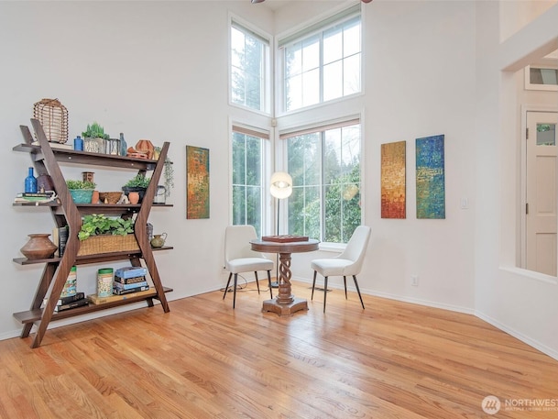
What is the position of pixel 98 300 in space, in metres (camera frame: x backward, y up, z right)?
(-2.99, -0.81, -1.60)

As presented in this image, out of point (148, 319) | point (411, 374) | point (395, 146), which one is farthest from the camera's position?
point (395, 146)

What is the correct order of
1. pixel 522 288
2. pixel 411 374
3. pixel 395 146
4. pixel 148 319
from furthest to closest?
pixel 395 146 → pixel 148 319 → pixel 522 288 → pixel 411 374

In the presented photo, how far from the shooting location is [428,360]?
2.32 m

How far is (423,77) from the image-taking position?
3.69 meters

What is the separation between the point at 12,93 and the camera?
110 inches

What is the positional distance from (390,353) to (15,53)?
12.6ft

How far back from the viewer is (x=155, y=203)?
341 cm

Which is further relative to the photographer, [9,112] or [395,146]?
[395,146]

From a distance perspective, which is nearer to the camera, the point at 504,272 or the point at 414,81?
the point at 504,272

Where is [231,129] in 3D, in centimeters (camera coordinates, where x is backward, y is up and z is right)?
(-451, 107, -64)

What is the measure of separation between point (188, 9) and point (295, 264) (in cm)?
358

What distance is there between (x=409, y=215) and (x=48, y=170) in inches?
139

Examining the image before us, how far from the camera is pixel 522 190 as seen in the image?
129 inches

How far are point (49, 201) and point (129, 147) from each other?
1.00m

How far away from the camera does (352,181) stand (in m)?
4.41

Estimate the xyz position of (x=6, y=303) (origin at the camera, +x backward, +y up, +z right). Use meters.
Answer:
(-2.79, -0.77, -2.26)

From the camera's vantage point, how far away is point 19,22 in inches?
111

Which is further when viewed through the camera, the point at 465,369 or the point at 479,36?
the point at 479,36

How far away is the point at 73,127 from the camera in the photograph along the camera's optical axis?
3.13m

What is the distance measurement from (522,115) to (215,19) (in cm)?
367

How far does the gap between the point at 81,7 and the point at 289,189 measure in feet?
9.10

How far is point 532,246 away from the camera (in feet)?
10.9
